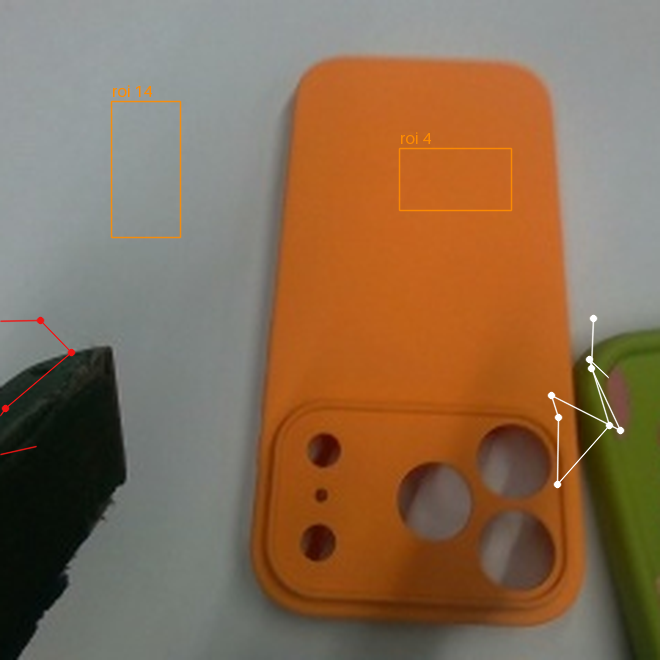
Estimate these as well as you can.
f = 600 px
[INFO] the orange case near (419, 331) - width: 0.07 m
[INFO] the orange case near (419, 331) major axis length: 0.15 m
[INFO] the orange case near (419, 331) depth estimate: 0.15 m
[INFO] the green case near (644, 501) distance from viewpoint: 0.14 m
